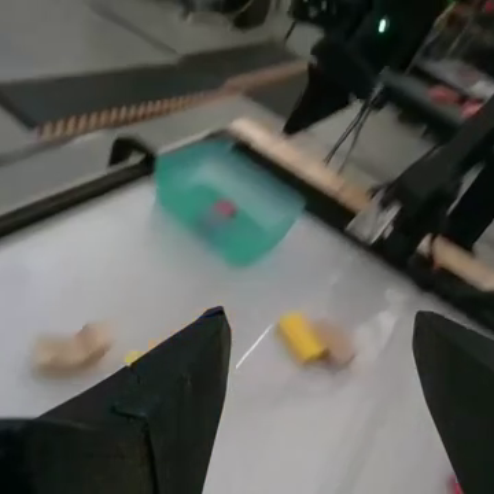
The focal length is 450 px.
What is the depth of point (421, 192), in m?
0.618
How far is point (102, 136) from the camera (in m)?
2.146
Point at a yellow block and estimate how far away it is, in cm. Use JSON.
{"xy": [305, 345], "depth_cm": 50.7}
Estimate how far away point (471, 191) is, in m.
0.975
